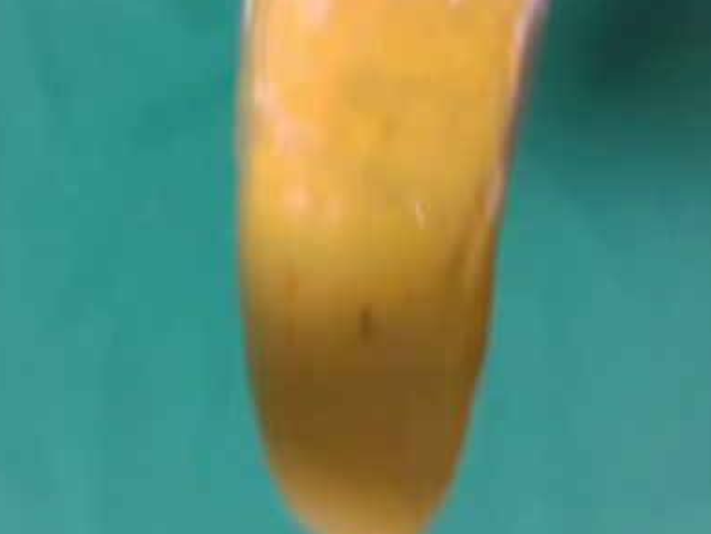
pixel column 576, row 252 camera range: 35 centimetres.
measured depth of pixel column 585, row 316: 35 centimetres.
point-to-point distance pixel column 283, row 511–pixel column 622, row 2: 19 centimetres.
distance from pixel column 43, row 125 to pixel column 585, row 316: 18 centimetres.
